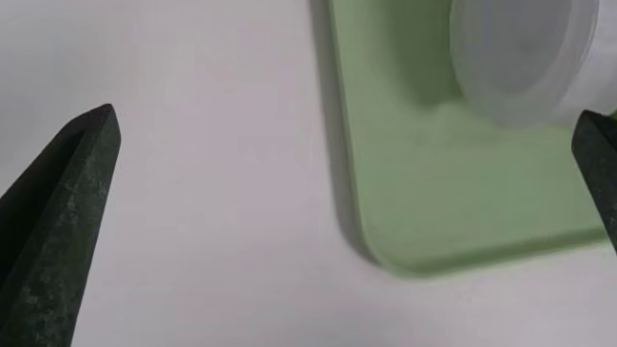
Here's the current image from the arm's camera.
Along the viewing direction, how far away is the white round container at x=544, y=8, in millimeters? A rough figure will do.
257
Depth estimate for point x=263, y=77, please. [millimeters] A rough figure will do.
300
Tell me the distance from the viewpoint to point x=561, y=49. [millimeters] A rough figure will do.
246
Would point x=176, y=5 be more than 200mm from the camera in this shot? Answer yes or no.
yes
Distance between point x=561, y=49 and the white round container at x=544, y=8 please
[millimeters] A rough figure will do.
23
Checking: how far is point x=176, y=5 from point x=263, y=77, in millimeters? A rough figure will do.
54
